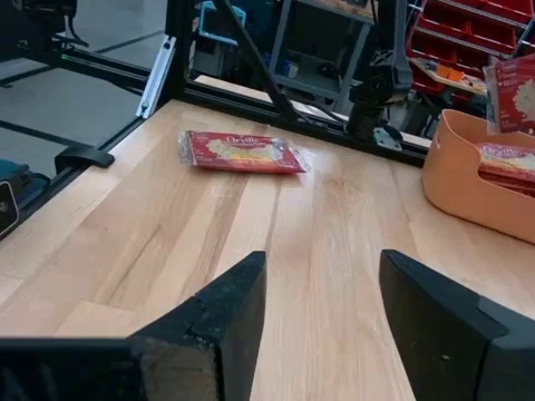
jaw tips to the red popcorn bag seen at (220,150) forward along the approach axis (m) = 0.40
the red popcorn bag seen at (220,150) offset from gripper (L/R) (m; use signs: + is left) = +0.10
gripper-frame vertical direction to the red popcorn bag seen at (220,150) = down
